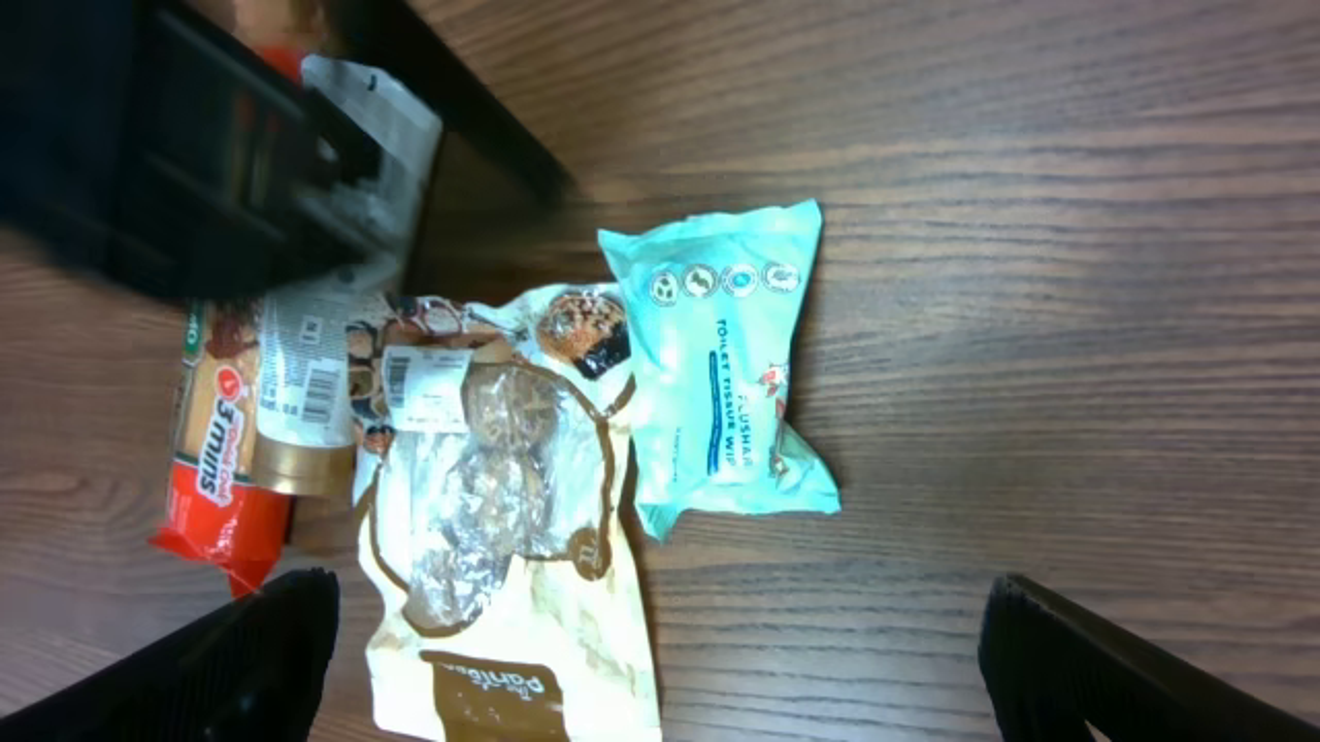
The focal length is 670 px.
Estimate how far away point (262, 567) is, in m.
0.375
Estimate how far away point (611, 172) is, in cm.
30.1
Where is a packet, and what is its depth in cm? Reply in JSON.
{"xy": [712, 275], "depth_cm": 25.5}
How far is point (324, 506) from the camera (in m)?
0.378
